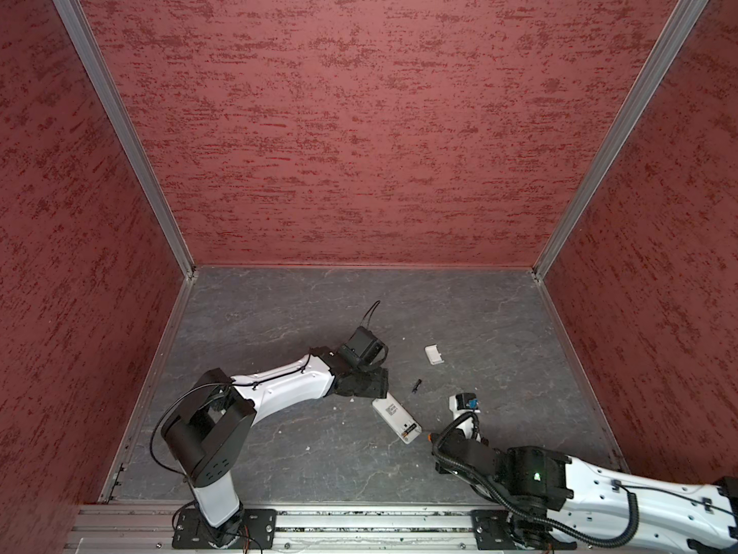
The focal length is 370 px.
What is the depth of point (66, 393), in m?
0.733
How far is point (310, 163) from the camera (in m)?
0.972
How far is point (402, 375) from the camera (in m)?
0.987
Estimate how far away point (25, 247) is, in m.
0.638
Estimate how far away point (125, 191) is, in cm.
93.3
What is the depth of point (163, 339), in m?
1.112
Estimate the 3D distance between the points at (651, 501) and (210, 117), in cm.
109.4
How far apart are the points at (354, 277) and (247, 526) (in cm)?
74.6
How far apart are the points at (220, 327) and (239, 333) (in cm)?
6.7
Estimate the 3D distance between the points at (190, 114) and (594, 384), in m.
1.262
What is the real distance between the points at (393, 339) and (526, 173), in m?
0.582
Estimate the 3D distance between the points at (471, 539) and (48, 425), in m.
0.848
